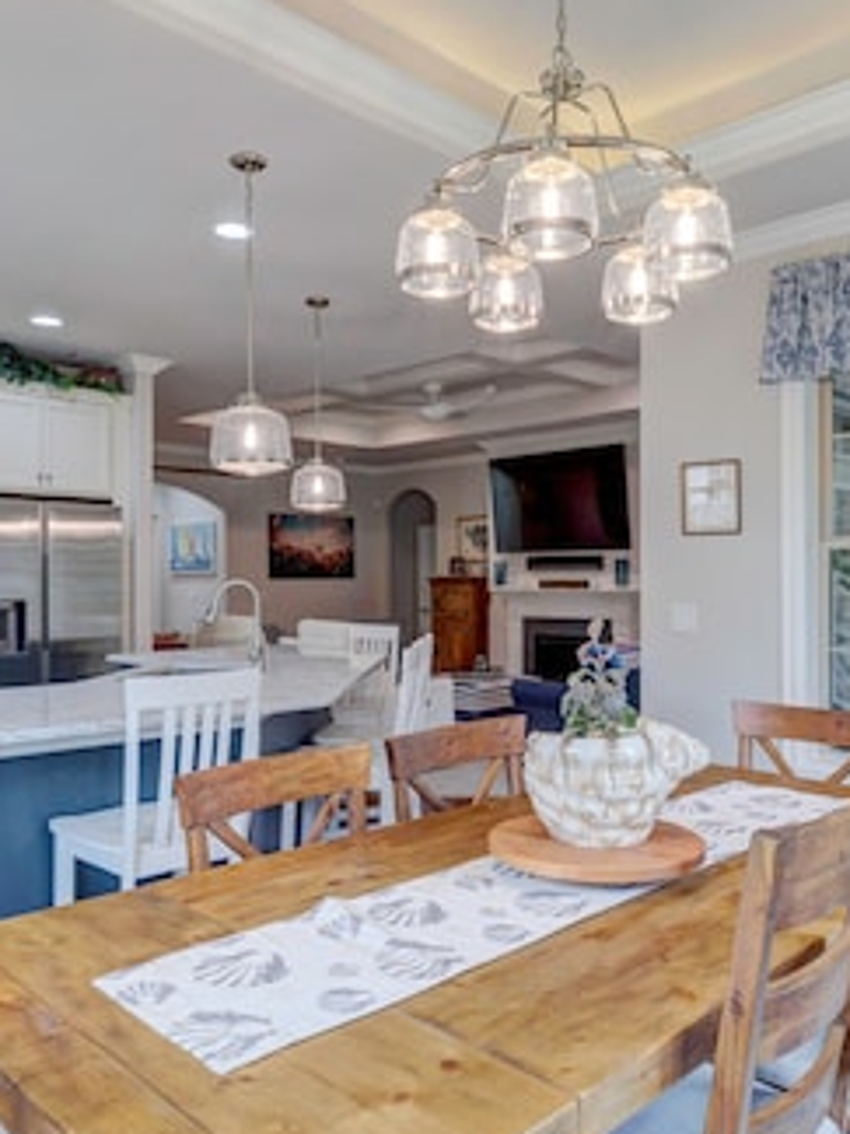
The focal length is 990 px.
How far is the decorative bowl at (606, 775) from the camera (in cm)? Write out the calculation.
Edges: (524, 762), (709, 762)
Real size ~ 32.5 cm
Apparent size = 709 - 524 = 185 px
Depth = focal length * real size / apparent size = 990 * 32.5 / 185 = 173.9 cm
